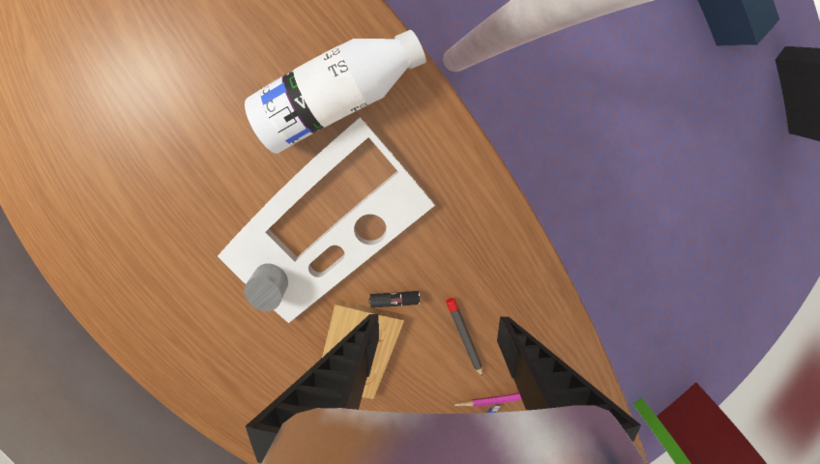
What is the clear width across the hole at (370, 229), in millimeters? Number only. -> 30
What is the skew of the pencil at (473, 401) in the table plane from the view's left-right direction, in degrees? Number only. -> 1
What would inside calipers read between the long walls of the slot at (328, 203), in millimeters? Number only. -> 41
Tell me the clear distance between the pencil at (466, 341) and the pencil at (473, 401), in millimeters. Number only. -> 48
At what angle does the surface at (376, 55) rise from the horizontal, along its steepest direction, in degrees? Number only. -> 28
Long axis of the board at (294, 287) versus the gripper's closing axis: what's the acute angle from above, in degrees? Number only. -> 40
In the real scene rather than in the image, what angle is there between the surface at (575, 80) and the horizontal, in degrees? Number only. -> 0
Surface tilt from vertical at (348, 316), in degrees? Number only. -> 90
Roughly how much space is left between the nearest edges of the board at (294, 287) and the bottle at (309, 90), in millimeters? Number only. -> 10
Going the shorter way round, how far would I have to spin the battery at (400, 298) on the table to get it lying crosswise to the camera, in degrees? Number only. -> 2
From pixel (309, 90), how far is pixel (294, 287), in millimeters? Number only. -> 191
